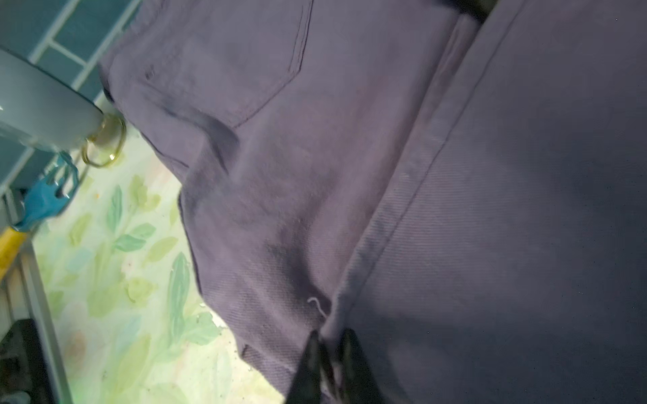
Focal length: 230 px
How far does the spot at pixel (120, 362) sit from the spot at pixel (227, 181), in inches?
Approximately 7.0 in.
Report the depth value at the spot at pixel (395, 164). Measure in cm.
The camera is 12.6 cm from the spot at pixel (395, 164).
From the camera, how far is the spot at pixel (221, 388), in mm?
About 156 mm from the camera.
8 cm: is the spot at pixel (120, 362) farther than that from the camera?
Yep
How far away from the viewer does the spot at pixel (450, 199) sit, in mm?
I'd say 110 mm.
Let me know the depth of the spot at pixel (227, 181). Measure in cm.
Roughly 14.9 cm from the viewpoint.
